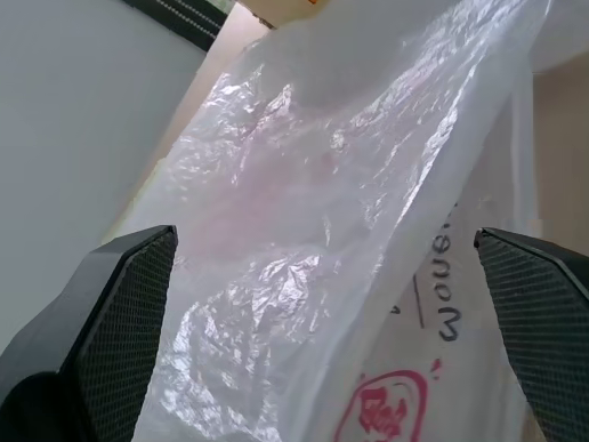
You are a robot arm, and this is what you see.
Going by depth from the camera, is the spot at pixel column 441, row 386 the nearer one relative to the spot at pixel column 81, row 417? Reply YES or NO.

NO

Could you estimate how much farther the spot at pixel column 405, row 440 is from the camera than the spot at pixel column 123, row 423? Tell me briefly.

The spot at pixel column 405, row 440 sits 51 mm further back.

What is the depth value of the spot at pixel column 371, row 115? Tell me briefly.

Somewhere near 163 mm.

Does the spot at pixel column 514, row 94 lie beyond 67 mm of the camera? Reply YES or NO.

YES

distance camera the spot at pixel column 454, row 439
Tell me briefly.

Maybe 116 mm.

